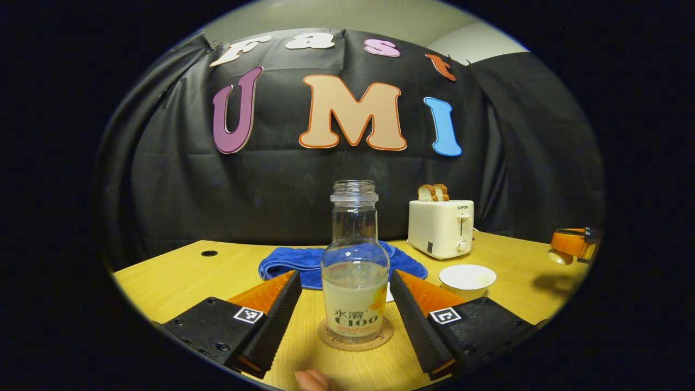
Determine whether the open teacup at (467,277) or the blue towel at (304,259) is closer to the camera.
the open teacup
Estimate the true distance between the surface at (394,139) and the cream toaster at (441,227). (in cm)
around 33.7 cm
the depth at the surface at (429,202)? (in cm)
around 40.8 cm
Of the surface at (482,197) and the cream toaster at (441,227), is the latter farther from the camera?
no
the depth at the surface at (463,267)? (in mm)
around 206 mm
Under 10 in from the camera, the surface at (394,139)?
no
